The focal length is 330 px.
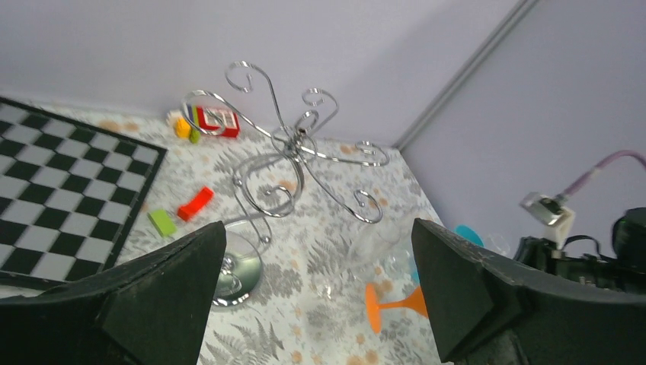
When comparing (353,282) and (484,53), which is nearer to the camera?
(353,282)

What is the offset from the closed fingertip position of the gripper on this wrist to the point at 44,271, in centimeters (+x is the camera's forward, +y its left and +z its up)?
(28.5, 37.3, -9.6)

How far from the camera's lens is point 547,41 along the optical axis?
0.805 meters

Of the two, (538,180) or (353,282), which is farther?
(538,180)

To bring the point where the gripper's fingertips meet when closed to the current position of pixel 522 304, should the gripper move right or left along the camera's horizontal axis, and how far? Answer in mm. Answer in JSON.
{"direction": "right", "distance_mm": 43}

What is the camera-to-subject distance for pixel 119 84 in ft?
2.160

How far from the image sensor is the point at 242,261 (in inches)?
23.75

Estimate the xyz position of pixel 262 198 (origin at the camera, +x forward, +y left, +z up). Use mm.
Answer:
(728, 138, -27)

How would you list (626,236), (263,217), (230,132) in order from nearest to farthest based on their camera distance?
(626,236) → (263,217) → (230,132)

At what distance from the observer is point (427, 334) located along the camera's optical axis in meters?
0.705

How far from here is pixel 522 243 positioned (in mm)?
419

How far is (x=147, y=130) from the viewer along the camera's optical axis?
69.4cm

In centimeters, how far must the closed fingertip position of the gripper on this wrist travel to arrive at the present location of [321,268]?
55.6

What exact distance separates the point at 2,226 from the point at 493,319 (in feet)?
1.989

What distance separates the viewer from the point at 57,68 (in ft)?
1.949

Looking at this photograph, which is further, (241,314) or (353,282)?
(353,282)

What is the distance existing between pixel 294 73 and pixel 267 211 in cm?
34.2

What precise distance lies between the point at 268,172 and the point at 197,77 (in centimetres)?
26.1

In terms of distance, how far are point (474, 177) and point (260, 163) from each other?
2.020 feet

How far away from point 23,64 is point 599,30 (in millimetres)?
1159

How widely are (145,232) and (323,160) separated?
49.4cm

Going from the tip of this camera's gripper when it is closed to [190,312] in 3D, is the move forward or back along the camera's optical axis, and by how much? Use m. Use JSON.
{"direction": "back", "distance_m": 0.041}

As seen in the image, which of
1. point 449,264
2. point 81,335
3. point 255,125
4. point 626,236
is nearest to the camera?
point 81,335

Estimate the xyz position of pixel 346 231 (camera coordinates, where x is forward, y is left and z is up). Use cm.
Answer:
(78.8, -5.2, -10.9)

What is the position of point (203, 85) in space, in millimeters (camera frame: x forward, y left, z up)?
(725, 271, 224)

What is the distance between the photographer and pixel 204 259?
0.122 m

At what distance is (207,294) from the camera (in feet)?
0.410
